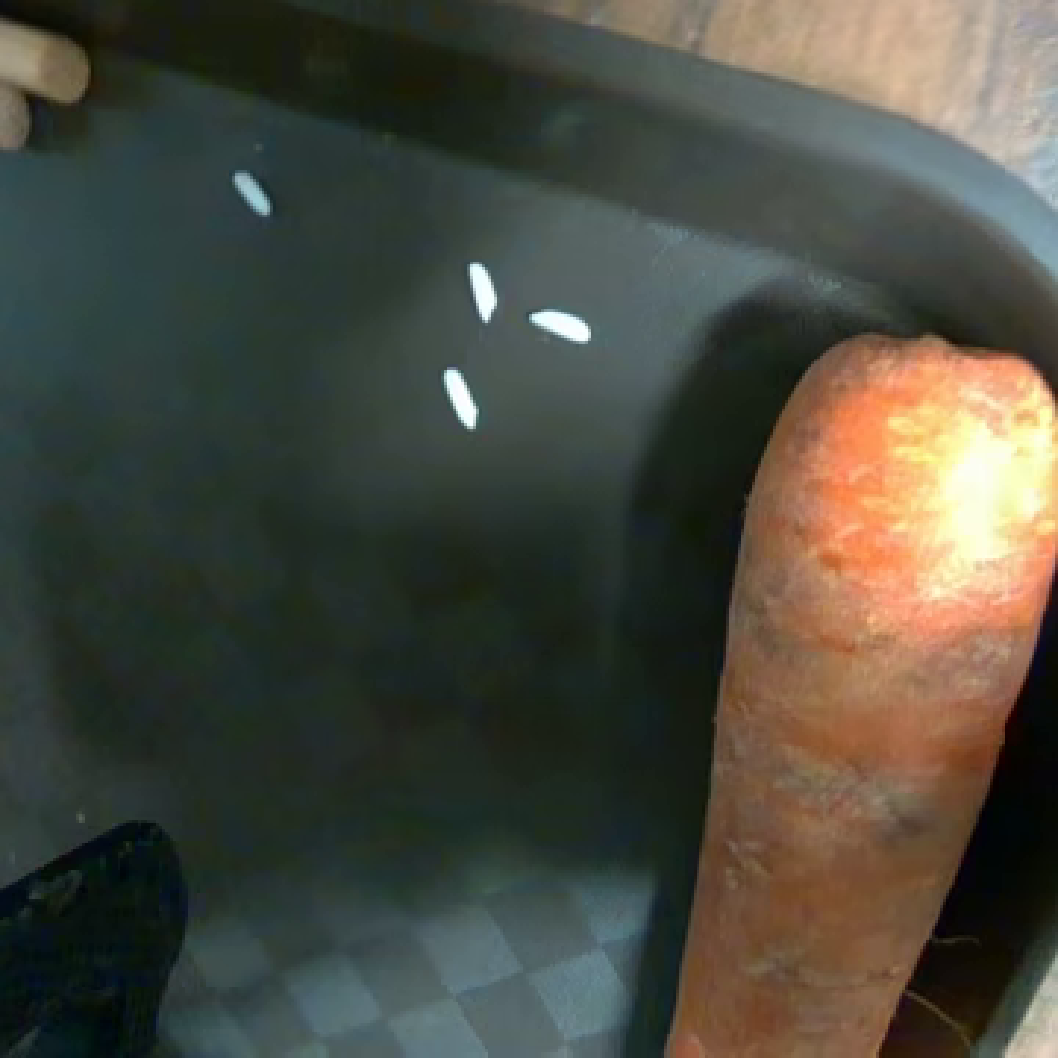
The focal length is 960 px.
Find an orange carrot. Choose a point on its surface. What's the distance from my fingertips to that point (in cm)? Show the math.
Where the fingertips would meet: pixel (627, 869), depth ≈ 9.5 cm
Orange carrot: pixel (900, 545), depth ≈ 8.6 cm
Forward = object depth - fingertip depth = 8.6 - 9.5 = -0.9 cm
Right of the fingertips ≈ 2.5 cm
Down from the fingertips ≈ -3.2 cm
Distance = sqrt(forward^2 + right^2 + down^2) = sqrt((-0.9)^2 + 2.5^2 + (-3.2)^2) = 4.2 cm
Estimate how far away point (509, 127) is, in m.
0.103
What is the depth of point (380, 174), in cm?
11.0
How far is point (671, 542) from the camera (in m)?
0.113
